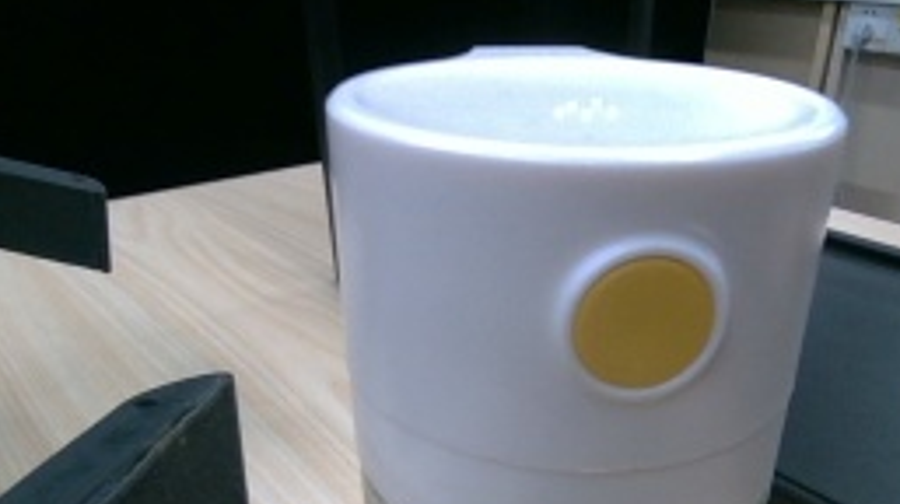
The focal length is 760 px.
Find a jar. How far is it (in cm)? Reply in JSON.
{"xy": [576, 407], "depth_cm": 8.4}
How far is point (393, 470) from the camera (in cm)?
9.9
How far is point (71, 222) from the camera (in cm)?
20.3
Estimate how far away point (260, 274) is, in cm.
38.6
